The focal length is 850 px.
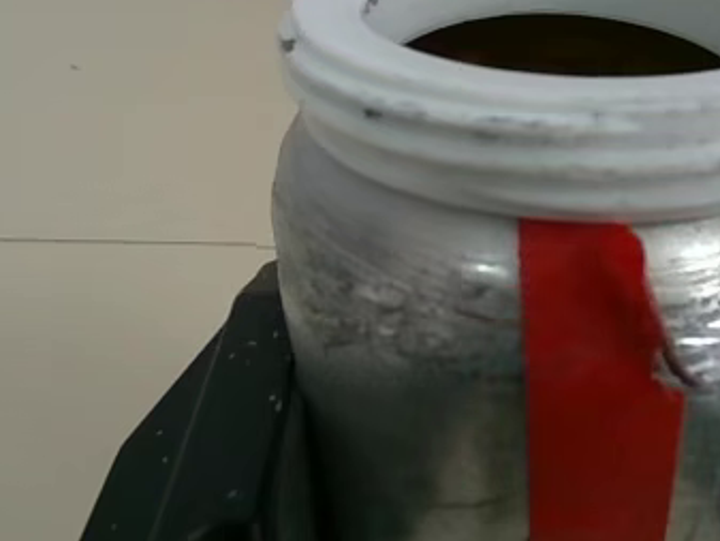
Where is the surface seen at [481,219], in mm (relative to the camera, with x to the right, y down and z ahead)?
(8, -3, 54)

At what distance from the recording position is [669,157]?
0.050 meters

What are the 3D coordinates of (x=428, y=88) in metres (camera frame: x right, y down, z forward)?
(0.004, -0.011, 0.052)

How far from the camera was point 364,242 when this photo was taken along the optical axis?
58mm

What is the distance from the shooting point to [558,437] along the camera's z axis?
0.057 m

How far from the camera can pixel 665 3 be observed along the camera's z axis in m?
0.067

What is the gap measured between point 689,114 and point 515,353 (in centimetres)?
1.9

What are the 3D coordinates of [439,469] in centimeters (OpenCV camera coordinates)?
(0.6, 1.4, 6.1)

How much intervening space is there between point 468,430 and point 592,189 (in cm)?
1.9

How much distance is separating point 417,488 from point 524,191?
0.080ft

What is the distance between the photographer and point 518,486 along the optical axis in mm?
59

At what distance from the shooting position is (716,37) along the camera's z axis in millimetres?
66

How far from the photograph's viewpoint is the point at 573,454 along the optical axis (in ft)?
0.187

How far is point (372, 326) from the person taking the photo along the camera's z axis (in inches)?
2.31

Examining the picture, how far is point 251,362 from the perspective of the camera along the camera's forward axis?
0.232 feet

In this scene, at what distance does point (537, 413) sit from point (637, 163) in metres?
0.018

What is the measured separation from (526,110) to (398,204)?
11mm
